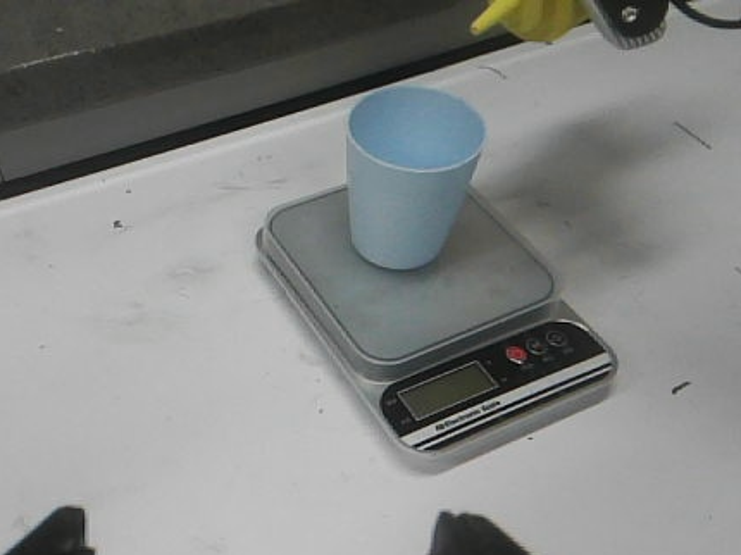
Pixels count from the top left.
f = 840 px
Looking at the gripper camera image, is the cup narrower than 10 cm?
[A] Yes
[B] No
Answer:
A
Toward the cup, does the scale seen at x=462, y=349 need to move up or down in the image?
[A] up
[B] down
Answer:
A
